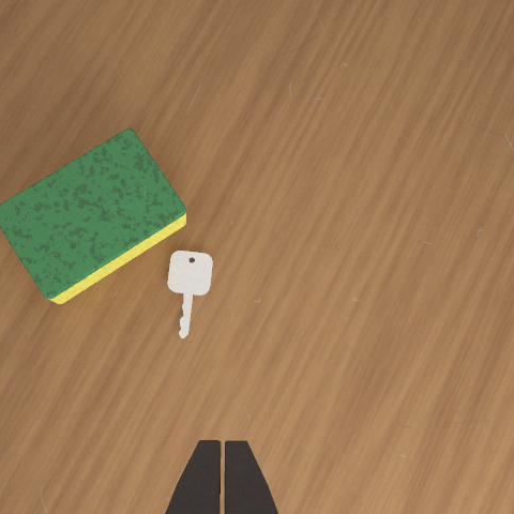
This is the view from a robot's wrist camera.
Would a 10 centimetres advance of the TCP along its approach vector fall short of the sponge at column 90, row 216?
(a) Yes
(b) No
a
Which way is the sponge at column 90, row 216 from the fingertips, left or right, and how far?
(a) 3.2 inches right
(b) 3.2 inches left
b
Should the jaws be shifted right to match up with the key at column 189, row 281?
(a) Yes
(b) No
b
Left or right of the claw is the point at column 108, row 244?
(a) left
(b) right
a
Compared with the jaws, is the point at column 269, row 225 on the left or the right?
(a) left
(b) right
b
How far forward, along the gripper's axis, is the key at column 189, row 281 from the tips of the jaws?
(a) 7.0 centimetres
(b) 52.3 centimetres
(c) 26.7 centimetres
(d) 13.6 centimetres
c
